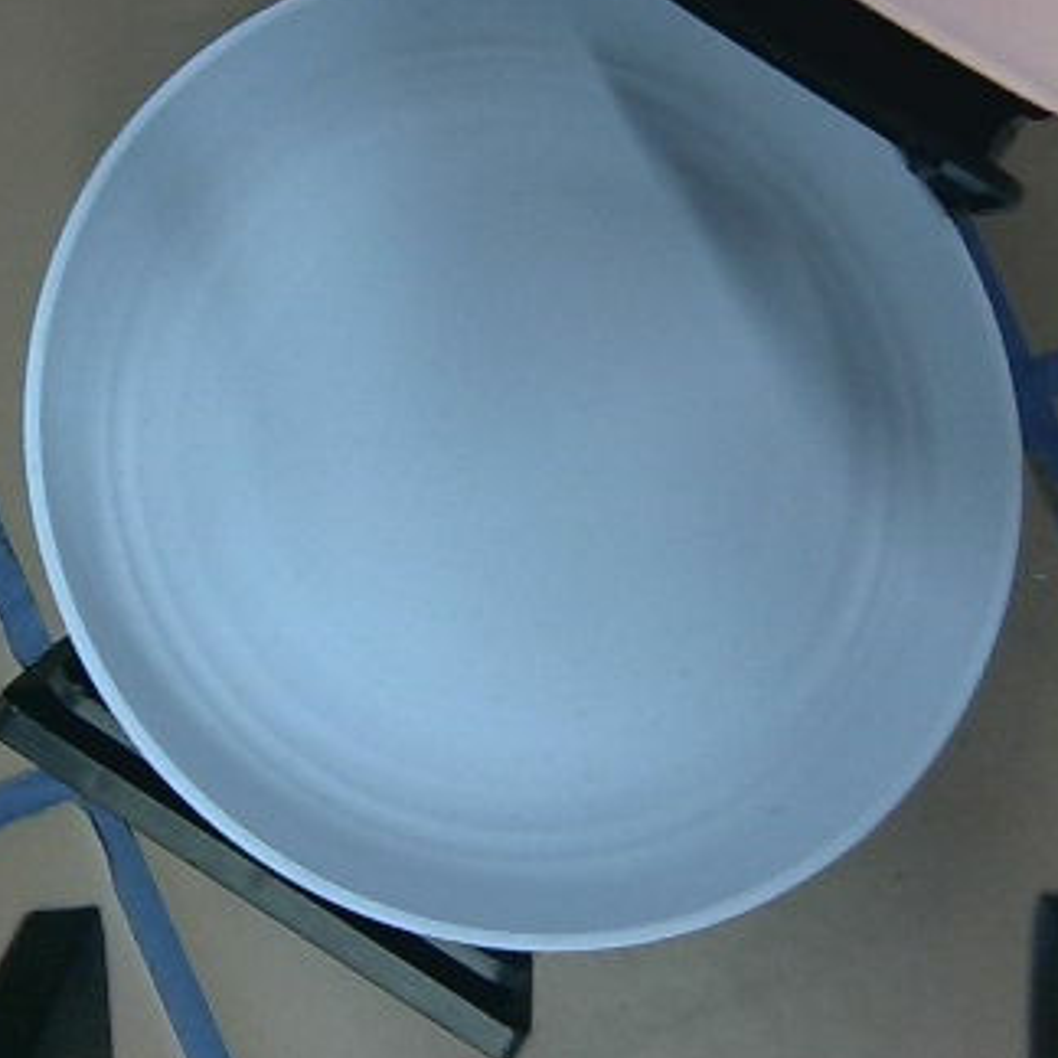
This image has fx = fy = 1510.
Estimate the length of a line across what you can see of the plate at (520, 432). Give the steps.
Physical size ≈ 20.1 cm
Opposite edges: (85, 186), (945, 739)
Apparent size = √((945 - 85)² + (739 - 186)²) = 1022 px
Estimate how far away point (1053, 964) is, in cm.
14.1
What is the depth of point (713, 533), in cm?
34.1
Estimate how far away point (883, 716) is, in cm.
31.2
